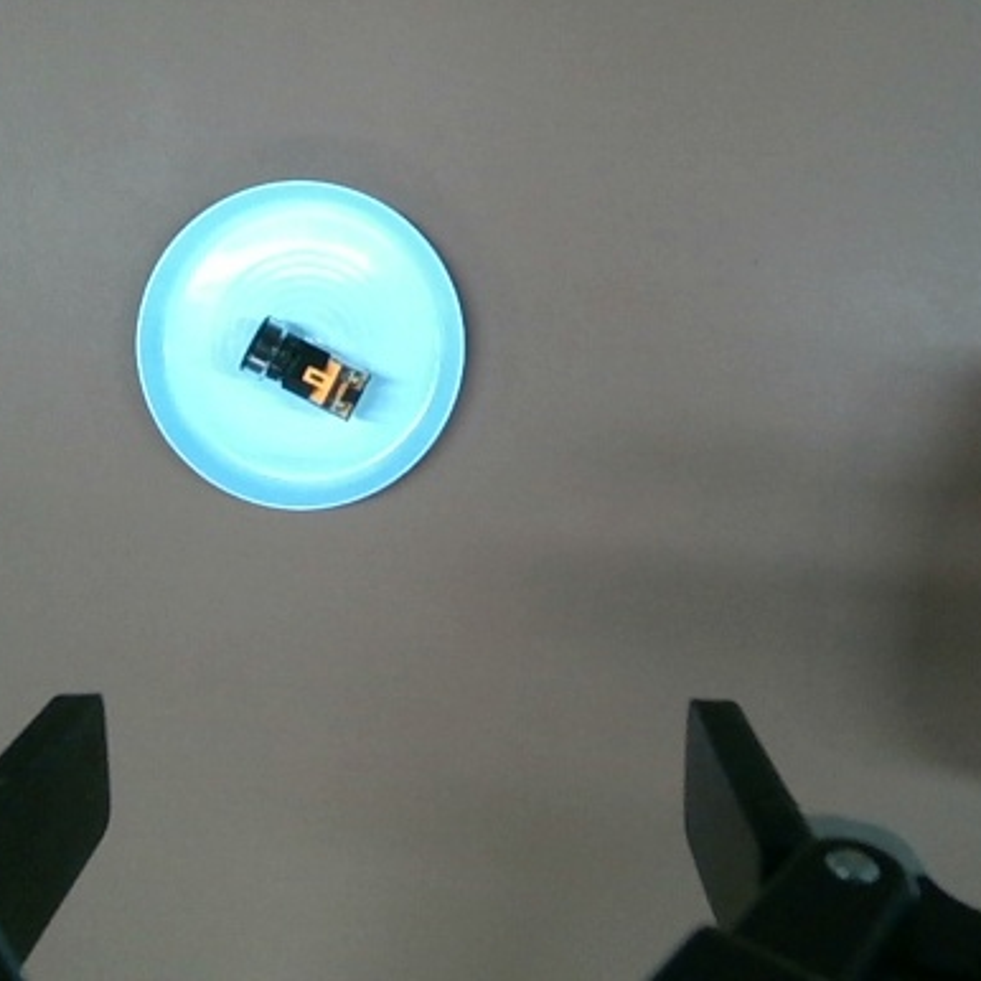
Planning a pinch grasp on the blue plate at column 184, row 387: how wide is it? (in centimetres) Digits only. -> 18.8
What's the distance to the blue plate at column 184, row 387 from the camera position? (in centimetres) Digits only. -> 57.4
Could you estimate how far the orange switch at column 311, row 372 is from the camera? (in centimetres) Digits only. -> 53.7
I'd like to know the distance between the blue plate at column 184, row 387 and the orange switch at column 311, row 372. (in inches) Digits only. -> 3.5
